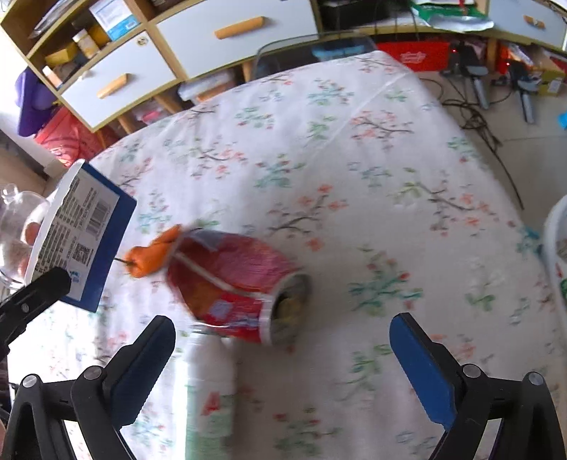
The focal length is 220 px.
Q1. Is the tabletop located at <354, 149> more than 8 centimetres from where the picture was taken?
A1. Yes.

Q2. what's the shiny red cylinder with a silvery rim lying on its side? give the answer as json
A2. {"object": "a can"}

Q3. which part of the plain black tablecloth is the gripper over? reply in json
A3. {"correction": "the tablecloth isn't plain black, it's white with a floral print"}

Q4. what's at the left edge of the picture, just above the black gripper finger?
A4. a blue and white box

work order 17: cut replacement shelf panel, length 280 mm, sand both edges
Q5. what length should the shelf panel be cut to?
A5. 280 mm

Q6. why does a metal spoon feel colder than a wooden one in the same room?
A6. metal conducts heat away from your hand faster than wood does.

